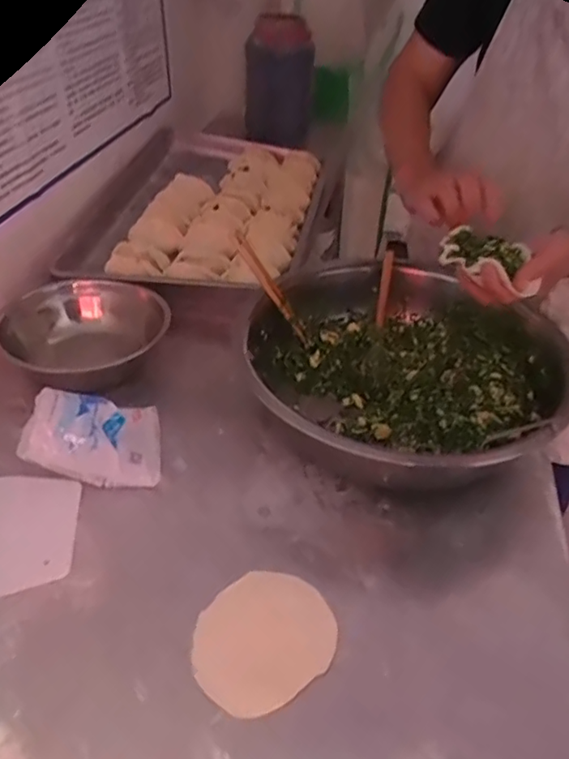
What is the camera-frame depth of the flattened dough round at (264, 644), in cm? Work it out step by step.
Edge pixels: (254, 570), (253, 719)
Real span across the view ≈ 13.6 cm
Span in pixels = sqrt((254 - 253)^2 + (719 - 570)^2) = 149 px
Focal length ≈ 590 px
Depth = focal length * real span / span in pixels = 590 * 13.6 / 149 = 53.9 cm
